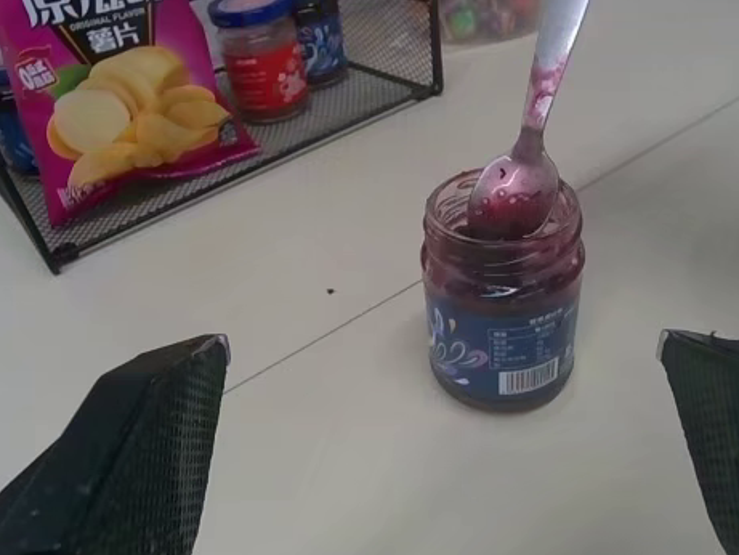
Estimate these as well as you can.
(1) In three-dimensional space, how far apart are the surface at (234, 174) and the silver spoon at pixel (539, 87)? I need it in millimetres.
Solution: 240
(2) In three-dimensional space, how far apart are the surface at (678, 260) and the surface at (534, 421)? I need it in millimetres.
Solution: 120
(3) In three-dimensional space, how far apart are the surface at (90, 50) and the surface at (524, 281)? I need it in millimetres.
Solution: 265
